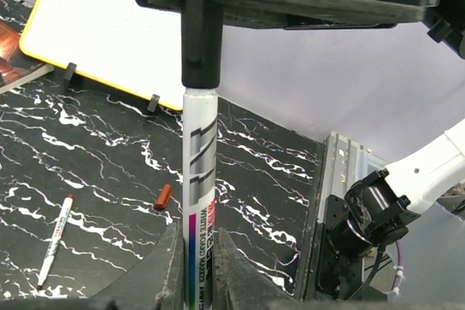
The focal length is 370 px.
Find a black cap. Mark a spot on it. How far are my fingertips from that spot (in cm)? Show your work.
Where the fingertips would meet: pixel (198, 236), depth ≈ 14.9 cm
Black cap: pixel (201, 32), depth ≈ 9.4 cm
Forward = object depth - fingertip depth = 9.4 - 14.9 = -5.5 cm
Right of the fingertips ≈ 0.1 cm
Down from the fingertips ≈ -5.9 cm
Straight-line distance = √(forward² + right² + down²) = √((-5.5)² + 0.1² + (-5.9)²) = 8.1 cm
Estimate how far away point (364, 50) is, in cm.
65.2
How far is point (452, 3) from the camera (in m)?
0.215
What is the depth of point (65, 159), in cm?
53.2
